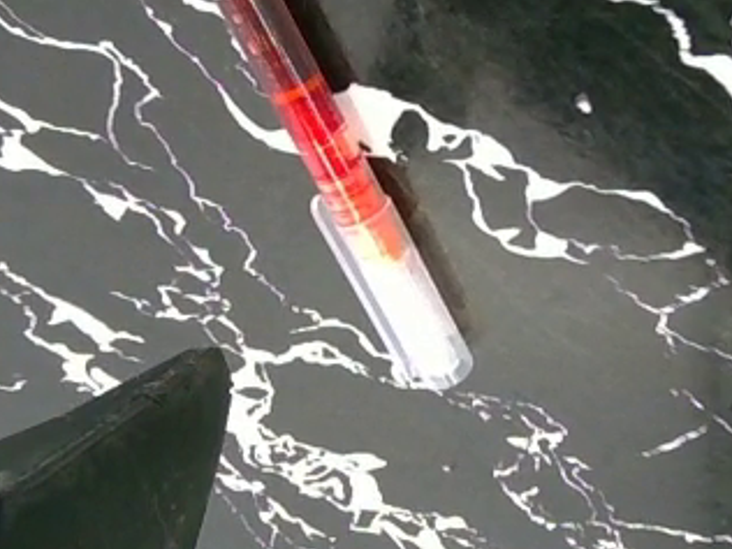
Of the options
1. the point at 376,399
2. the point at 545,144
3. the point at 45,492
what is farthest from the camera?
the point at 376,399

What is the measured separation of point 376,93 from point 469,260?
1.45 inches

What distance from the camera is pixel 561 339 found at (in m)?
0.177

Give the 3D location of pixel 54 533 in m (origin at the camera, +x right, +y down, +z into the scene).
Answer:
(-0.031, 0.026, 0.096)

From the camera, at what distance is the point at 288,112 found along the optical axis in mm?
154

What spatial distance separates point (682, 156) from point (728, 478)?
0.255 feet

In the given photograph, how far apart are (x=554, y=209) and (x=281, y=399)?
0.083m

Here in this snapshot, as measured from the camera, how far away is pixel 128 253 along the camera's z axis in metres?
0.199

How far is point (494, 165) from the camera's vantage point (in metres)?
0.159

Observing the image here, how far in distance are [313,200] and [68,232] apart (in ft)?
0.195

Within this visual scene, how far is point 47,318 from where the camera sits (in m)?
0.218

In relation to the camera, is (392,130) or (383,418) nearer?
(392,130)

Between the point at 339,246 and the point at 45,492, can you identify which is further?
the point at 339,246

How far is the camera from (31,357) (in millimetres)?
228

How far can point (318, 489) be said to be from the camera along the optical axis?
226 mm

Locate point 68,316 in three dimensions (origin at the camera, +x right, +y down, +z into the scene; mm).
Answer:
(-66, 9, 216)

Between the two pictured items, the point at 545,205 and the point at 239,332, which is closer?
the point at 545,205

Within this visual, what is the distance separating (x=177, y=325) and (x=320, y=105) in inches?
2.91

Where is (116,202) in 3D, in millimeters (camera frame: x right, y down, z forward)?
(-50, -15, 191)

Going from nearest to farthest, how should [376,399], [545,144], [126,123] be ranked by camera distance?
[545,144] → [126,123] → [376,399]

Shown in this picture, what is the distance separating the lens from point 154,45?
16.7 cm

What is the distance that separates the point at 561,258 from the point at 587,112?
30mm

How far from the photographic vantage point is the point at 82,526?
10.1cm
